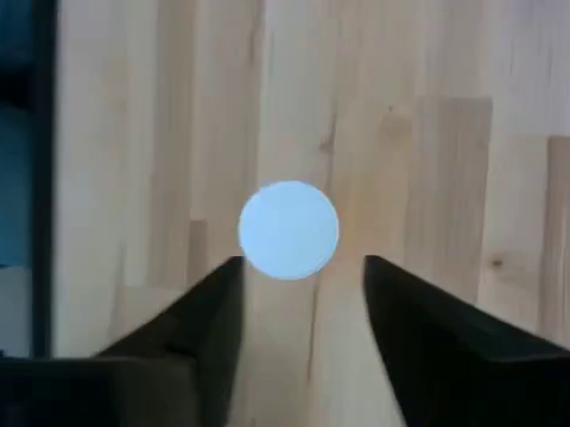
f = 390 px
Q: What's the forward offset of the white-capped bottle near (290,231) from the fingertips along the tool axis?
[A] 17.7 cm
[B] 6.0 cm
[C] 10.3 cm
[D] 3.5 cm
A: B
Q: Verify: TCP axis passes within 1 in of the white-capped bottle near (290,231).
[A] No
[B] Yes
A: B
